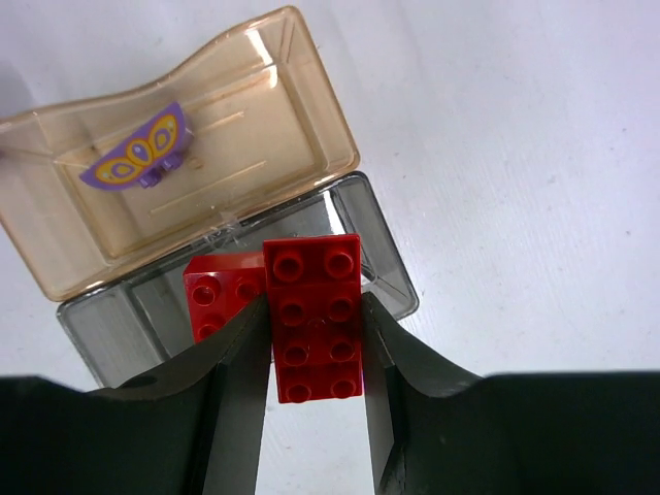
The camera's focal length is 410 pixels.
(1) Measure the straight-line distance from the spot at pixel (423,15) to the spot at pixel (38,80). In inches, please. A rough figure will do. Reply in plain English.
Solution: A straight line from the spot at pixel (423,15) to the spot at pixel (38,80) would be 9 inches long.
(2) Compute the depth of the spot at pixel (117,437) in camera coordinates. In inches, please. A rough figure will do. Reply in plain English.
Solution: The spot at pixel (117,437) sits 2 inches from the camera.
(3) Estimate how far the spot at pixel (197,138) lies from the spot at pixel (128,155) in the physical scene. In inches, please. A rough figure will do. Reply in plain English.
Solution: Measured in 3D, the distance from the spot at pixel (128,155) to the spot at pixel (197,138) is 2 inches.
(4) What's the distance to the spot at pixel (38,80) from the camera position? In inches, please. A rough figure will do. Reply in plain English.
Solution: Along the camera's viewing axis, the spot at pixel (38,80) is 9 inches out.
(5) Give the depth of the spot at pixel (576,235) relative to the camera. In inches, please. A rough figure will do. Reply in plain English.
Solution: The picture puts the spot at pixel (576,235) at a depth of 12 inches.
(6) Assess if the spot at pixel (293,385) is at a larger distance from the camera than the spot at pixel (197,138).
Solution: No.
